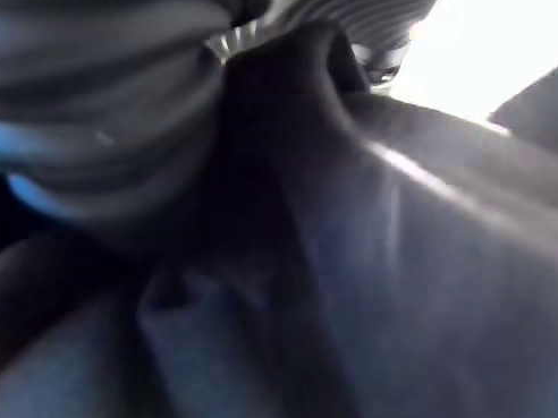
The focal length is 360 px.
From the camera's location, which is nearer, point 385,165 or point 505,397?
point 505,397

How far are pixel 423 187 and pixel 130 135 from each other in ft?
0.162

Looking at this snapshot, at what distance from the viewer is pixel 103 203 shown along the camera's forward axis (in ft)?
0.194

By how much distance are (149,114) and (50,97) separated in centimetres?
1.3

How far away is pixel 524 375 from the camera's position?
0.169 feet

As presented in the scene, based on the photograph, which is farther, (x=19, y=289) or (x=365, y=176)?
(x=365, y=176)

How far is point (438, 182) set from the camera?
6.5 centimetres

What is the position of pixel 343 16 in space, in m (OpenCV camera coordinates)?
(0.025, -0.077, 0.152)

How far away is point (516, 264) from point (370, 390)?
30 mm

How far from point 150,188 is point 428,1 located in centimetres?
14.3

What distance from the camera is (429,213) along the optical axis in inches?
2.44

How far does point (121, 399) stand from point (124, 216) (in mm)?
29

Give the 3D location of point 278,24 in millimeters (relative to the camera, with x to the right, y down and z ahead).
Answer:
(0, -73, 150)

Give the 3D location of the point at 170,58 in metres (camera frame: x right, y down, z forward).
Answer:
(-0.016, -0.022, 0.053)

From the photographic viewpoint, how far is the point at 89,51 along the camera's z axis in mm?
44

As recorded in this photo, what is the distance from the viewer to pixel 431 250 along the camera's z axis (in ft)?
0.196

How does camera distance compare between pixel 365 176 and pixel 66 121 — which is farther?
pixel 365 176

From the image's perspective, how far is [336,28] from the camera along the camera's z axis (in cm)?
10.7

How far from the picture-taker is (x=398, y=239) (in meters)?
0.064

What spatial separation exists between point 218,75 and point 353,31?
0.118 m

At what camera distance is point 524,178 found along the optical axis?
6.9cm
